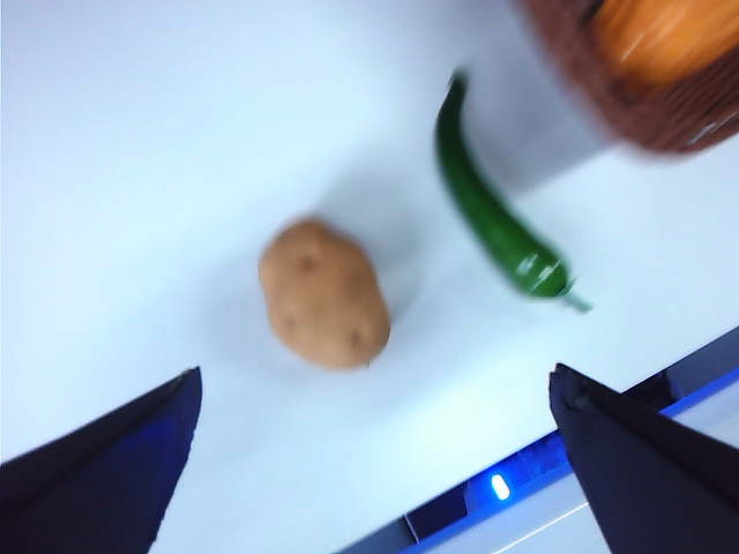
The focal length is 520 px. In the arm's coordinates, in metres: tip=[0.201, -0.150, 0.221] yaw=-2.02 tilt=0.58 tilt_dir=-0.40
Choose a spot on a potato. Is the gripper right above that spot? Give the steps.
Potato: pixel (327, 311)
Spot straight below the gripper: (390, 389)
Gap right in the image: about -0.030 m
Gap up in the image: about 0.038 m
Image right, in the arm's axes = (cos(yaw), sin(yaw)) = (cos(-2.02), sin(-2.02)) = (-0.434, -0.901)
Image up, in the arm's axes = (-sin(yaw), cos(yaw)) = (0.901, -0.434)
Move = gap right * image right + gap up * image up = -0.030 * (-0.434, -0.901) + 0.038 * (0.901, -0.434) = (0.047, 0.011) m
Target = tip + move = (0.201, -0.150) + (0.047, 0.011) = (0.248, -0.139) m
Length of the move = sqrt(0.047^2 + 0.011^2) = 0.048 m
Lined up (within 0.02 m)? 0.048 >= 0.02, so no
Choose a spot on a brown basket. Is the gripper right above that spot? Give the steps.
Brown basket: pixel (688, 115)
Spot straight below the gripper: (390, 389)
Gap right in the image: about 0.145 m
Gap up in the image: about 0.125 m
Image right, in the arm's axes = (cos(yaw), sin(yaw)) = (cos(-2.02), sin(-2.02)) = (-0.434, -0.901)
Image up, in the arm's axes = (-sin(yaw), cos(yaw)) = (0.901, -0.434)
Move = gap right * image right + gap up * image up = 0.145 * (-0.434, -0.901) + 0.125 * (0.901, -0.434) = (0.050, -0.185) m
Target = tip + move = (0.201, -0.150) + (0.050, -0.185) = (0.251, -0.335) m
Length of the move = sqrt(0.050^2 + (-0.185)^2) = 0.192 m
Lined up (within 0.02 m)? 0.192 >= 0.02, so no
